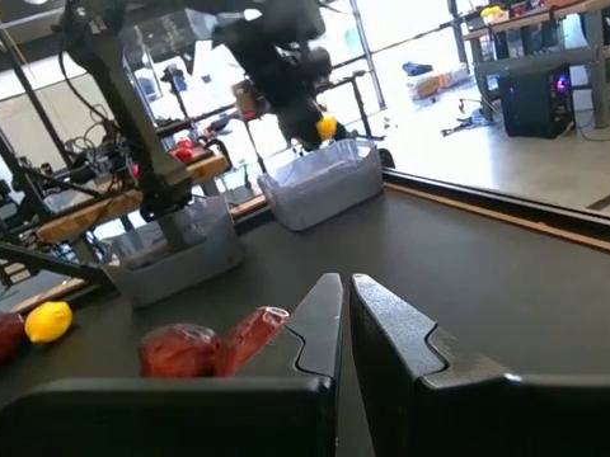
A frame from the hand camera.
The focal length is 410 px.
[INFO] the spot at pixel (536, 160) camera distance: 2.9 m
[INFO] range delta the spot at pixel (430, 76) minus the spot at pixel (50, 362): 4.0 m
[INFO] depth order the spot at pixel (406, 72) vs the spot at pixel (392, 375) - farther: the spot at pixel (406, 72)
